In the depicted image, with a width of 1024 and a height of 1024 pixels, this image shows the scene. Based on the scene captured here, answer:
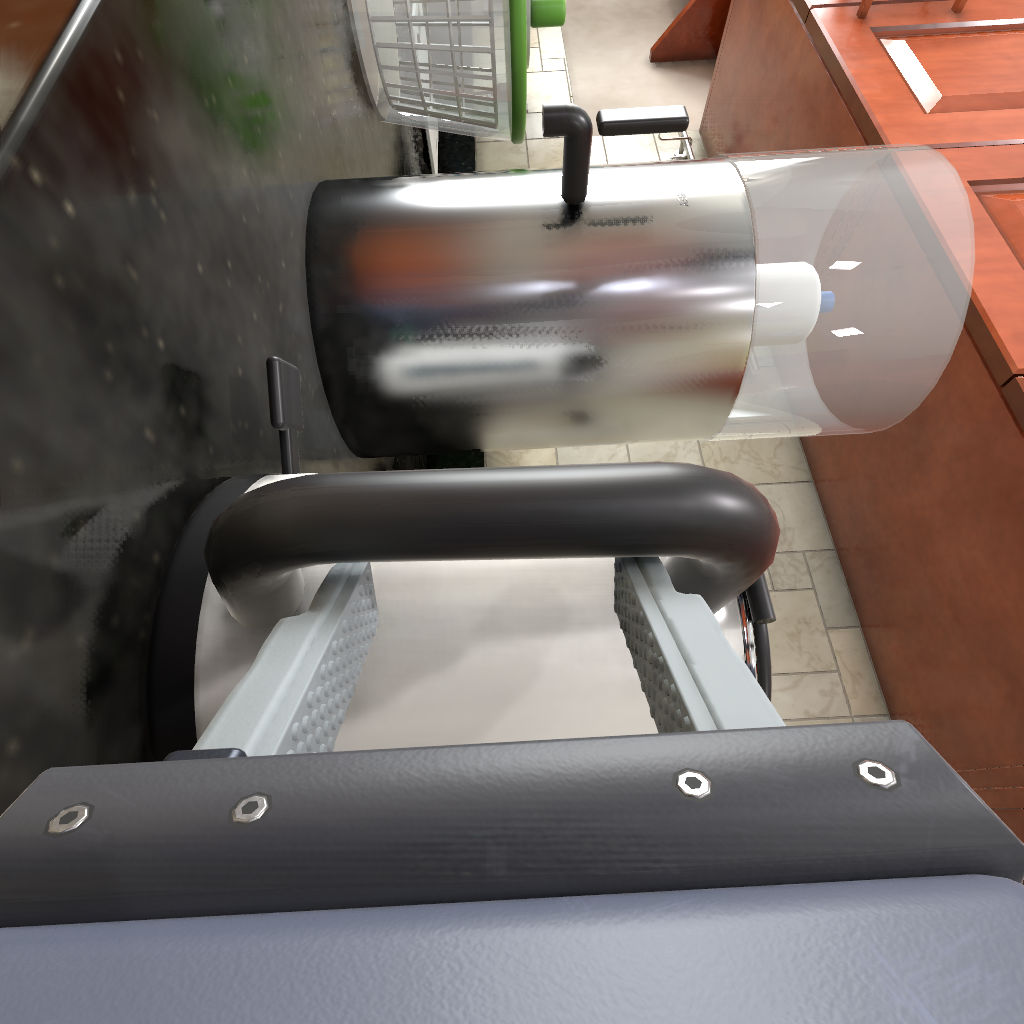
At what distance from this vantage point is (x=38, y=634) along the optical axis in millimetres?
142

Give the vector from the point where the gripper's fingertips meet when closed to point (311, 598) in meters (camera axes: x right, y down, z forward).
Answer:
(-0.060, 0.008, 0.024)

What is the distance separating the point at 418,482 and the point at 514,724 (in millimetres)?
95

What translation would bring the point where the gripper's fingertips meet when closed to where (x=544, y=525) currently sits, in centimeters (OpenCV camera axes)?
(1.2, -1.7, -2.9)

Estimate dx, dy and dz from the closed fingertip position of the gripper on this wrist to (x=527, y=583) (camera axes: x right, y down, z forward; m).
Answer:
(0.010, 0.004, 0.033)

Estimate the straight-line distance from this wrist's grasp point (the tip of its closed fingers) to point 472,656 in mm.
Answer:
36

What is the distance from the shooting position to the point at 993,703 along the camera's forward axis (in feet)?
1.68

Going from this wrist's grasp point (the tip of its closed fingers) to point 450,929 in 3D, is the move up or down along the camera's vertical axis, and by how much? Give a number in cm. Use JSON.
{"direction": "down", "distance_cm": 1.7}

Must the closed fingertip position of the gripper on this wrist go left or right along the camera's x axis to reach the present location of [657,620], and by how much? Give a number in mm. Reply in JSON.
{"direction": "right", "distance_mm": 35}

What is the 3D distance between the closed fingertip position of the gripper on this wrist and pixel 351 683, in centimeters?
4.7

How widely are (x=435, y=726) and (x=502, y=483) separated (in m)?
0.09

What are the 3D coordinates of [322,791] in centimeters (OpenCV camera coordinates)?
(-2.2, 3.3, 6.8)

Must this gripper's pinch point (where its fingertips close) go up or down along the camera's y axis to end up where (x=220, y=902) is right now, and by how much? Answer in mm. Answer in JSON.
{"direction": "down", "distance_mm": 18}

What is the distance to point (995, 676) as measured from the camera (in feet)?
1.67

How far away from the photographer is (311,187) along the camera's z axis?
1.212 ft

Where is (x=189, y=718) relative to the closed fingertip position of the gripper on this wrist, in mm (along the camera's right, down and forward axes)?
(-93, 43, 14)

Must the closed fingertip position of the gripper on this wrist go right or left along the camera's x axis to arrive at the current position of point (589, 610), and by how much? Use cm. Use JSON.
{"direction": "right", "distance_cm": 3.1}

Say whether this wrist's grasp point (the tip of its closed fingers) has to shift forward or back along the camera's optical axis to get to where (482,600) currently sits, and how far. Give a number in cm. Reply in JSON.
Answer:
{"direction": "forward", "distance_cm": 2.9}

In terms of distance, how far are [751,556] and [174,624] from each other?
17.2 centimetres

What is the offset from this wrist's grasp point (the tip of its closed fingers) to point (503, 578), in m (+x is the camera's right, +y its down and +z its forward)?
(0.002, 0.002, 0.033)
